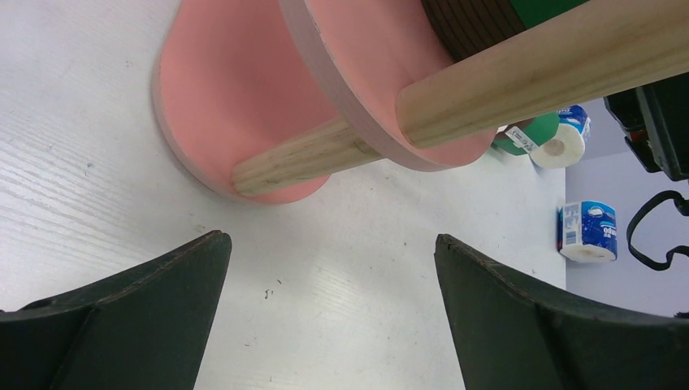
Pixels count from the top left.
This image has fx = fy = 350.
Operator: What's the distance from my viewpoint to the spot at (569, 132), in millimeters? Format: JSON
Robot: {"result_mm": 695}
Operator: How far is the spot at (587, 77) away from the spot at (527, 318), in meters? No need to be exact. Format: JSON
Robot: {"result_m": 0.08}
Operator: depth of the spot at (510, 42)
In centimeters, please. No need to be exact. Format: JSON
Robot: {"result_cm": 12}
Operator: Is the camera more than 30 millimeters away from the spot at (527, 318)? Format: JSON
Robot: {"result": true}
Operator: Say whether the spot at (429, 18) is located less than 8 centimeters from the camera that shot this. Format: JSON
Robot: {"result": false}
